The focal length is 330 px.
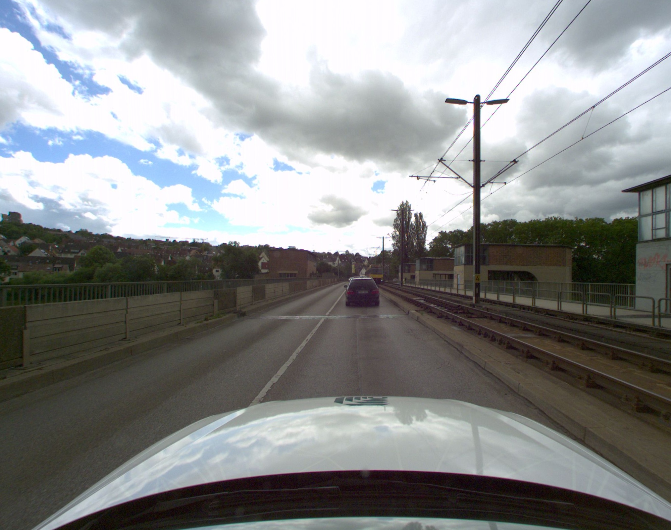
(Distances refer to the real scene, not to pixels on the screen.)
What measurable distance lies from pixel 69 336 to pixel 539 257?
137ft

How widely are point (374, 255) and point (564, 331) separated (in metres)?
59.5

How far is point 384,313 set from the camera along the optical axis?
12808mm

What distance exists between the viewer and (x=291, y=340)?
7.56 metres

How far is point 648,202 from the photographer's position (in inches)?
527

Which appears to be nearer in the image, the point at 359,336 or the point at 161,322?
the point at 359,336

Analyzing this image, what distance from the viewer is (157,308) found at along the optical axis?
837 cm

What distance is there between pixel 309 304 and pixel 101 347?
12.0 meters

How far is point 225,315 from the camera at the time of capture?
11.4m

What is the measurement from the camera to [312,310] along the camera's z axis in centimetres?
1463

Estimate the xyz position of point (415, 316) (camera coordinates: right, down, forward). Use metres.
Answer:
(2.82, 1.79, 11.11)

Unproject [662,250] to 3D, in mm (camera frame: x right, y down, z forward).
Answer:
(13473, -600, 12536)

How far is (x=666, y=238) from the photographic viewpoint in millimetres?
12365

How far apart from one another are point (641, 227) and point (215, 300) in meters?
18.1

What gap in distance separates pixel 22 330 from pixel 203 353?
2604 mm

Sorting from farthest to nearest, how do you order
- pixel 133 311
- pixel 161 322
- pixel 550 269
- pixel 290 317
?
pixel 550 269 > pixel 290 317 > pixel 161 322 > pixel 133 311

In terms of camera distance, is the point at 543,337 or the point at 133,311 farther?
the point at 133,311

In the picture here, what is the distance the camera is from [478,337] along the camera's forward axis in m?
7.23

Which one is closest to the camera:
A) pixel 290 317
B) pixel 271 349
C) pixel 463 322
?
pixel 271 349

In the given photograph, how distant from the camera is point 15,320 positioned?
4.98 m

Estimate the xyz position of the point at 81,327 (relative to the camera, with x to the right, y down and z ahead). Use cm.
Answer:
(-454, 111, 613)

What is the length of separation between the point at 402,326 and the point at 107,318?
7.06 m

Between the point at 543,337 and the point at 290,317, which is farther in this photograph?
the point at 290,317
